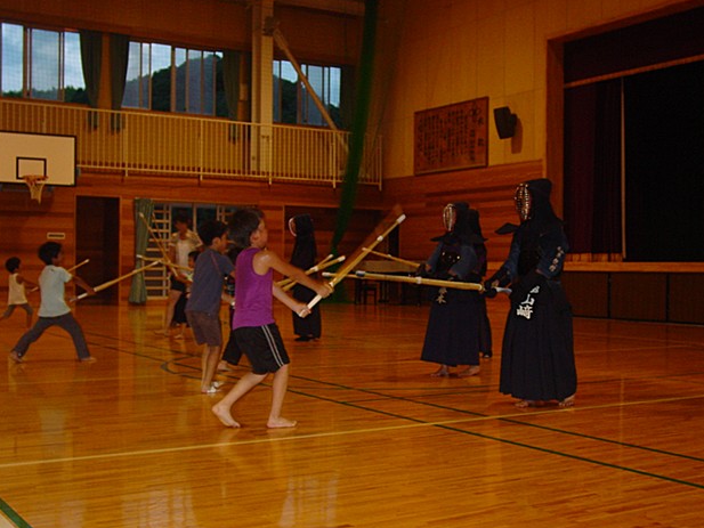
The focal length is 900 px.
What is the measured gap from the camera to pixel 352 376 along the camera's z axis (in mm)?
8247

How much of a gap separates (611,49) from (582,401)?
1186 cm

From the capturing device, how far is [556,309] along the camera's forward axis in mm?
6421

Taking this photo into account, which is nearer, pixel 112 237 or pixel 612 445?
pixel 612 445

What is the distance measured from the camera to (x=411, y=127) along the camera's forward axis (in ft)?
72.9

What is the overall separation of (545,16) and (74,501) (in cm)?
1631

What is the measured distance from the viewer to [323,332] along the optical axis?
44.0 ft

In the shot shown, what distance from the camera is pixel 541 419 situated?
6.07 m

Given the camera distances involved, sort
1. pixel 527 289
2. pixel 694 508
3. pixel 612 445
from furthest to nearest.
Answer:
1. pixel 527 289
2. pixel 612 445
3. pixel 694 508

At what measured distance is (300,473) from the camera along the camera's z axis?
437 cm

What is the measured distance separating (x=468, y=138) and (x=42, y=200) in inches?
371

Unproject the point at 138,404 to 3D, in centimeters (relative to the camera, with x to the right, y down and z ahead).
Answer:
(-154, 102, 654)

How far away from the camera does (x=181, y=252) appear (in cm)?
1211

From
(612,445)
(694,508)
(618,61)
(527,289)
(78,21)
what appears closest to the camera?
(694,508)

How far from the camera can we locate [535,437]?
537 cm

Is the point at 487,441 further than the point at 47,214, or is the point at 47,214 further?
the point at 47,214

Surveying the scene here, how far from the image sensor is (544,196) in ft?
21.6

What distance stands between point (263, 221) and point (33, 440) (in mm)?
1847

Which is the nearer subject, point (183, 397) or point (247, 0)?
point (183, 397)

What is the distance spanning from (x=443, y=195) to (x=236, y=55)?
20.4ft

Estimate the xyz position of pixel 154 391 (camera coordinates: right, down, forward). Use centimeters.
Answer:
(-157, 102, 718)

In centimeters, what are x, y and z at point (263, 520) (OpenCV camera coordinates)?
(-35, 101, 355)

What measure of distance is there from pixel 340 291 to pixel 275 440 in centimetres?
1633
